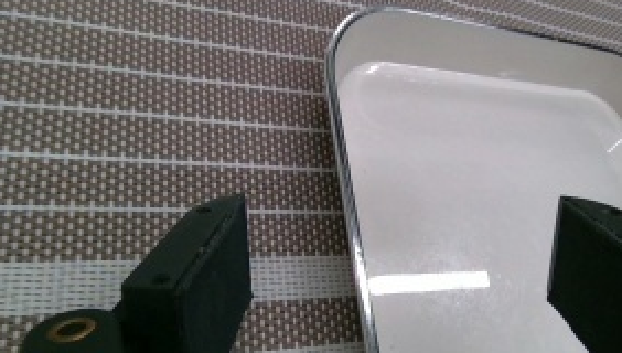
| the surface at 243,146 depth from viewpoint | 13.1 centimetres |
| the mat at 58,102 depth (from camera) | 12.0 centimetres |
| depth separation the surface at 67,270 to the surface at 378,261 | 2.4 centimetres |
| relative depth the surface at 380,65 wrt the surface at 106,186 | 4.3 centimetres |
